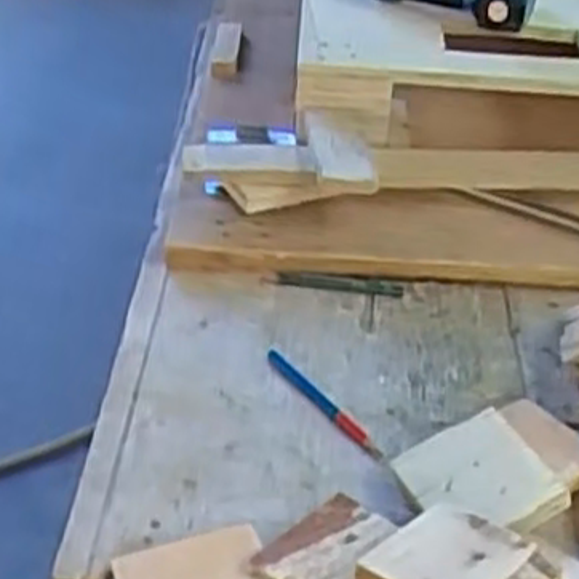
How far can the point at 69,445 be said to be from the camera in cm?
151.0

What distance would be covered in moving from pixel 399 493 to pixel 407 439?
0.082 m

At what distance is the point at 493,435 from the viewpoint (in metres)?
0.683

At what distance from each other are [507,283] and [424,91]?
0.227 m

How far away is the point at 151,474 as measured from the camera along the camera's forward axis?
27.96 inches

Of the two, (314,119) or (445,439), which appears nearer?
(445,439)

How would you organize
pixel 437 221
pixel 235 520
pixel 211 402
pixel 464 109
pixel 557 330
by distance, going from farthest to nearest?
pixel 464 109 > pixel 437 221 > pixel 557 330 > pixel 211 402 > pixel 235 520

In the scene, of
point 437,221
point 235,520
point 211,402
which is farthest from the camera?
point 437,221

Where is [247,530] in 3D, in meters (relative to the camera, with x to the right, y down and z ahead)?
(-0.025, 0.144, 0.646)

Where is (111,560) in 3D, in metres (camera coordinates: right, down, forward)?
(-0.103, 0.157, 0.627)

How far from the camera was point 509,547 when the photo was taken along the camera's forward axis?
0.604 metres

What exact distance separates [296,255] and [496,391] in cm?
20.3

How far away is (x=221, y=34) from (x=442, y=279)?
17.27 inches

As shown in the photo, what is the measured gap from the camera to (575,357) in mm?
818

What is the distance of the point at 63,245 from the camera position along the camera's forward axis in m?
2.005

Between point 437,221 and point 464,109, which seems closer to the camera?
point 437,221

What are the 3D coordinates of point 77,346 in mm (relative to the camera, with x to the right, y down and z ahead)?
(-338, 93, 1774)

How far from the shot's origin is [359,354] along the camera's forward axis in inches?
32.20

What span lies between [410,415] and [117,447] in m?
0.206

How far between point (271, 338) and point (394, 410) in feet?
0.373

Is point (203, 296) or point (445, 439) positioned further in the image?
point (203, 296)

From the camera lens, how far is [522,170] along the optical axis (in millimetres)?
998

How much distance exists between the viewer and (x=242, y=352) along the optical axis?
811 mm
